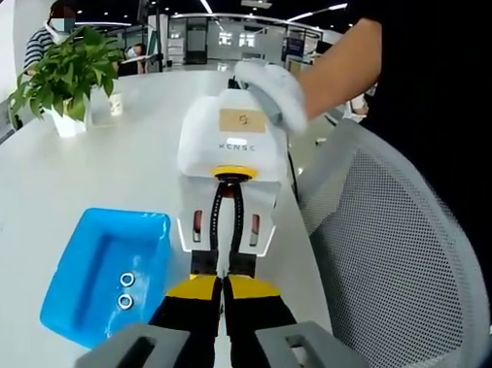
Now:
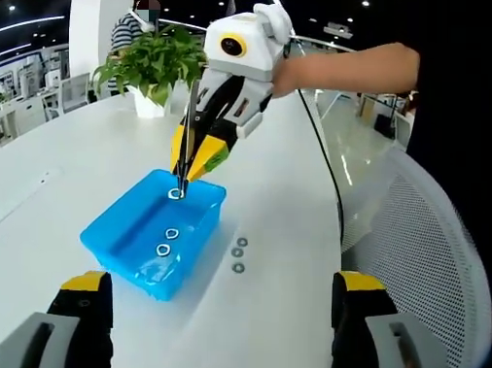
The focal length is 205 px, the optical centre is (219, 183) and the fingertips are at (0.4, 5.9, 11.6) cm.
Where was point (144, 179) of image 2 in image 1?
[79, 223]
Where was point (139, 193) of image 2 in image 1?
[79, 244]
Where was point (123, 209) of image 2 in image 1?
[68, 269]
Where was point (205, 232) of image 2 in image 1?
[160, 271]
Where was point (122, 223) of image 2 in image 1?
[73, 286]
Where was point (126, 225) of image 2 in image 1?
[79, 286]
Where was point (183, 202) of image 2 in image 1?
[127, 237]
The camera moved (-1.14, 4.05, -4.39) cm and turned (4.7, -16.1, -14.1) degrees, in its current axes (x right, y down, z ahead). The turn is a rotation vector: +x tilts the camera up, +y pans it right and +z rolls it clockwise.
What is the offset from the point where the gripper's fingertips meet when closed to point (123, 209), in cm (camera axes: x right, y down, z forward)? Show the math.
In image 1: (68, 269)
Lens distortion: too large to triangulate
Depth ≈ 25.3 cm
Right of the camera ≈ -12.9 cm
Down from the camera ≈ 3.5 cm
From the fingertips = (right, down, depth) − fingertips = (-12.9, 3.5, 25.3) − (0.4, 5.9, 11.6) = (-13.3, -2.4, 13.7) cm
Would the fingertips close on that exact spot? no
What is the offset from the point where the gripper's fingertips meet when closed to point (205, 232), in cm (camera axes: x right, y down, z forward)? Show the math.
In image 1: (160, 271)
Lens distortion: too large to triangulate
Depth ≈ 25.1 cm
Right of the camera ≈ -1.8 cm
Down from the camera ≈ 6.2 cm
From the fingertips = (right, down, depth) − fingertips = (-1.8, 6.2, 25.1) − (0.4, 5.9, 11.6) = (-2.2, 0.3, 13.5) cm
Would the fingertips close on that exact spot? no
